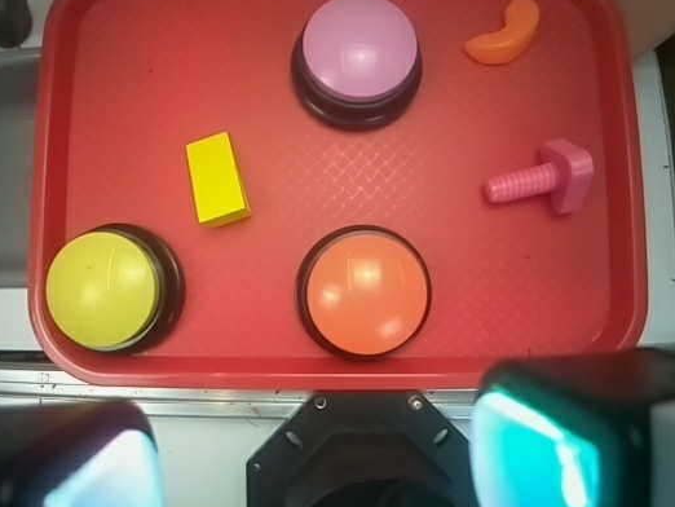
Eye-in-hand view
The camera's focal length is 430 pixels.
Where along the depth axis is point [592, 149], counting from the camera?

12.2 in

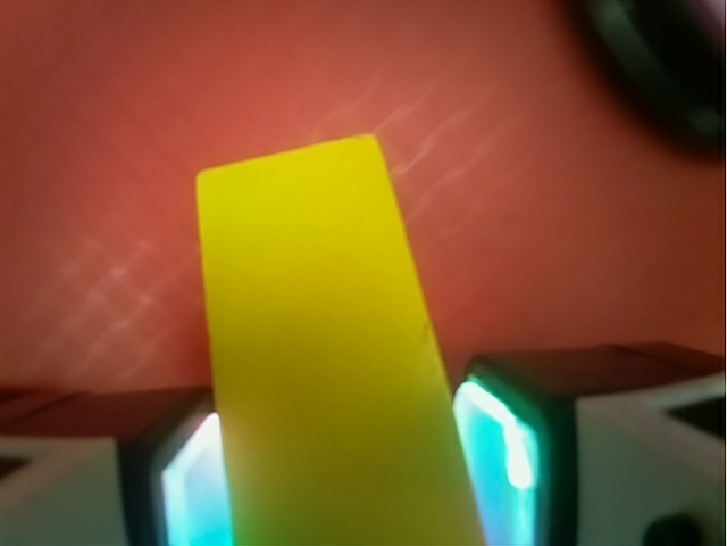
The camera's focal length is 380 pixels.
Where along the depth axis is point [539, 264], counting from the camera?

3.8 in

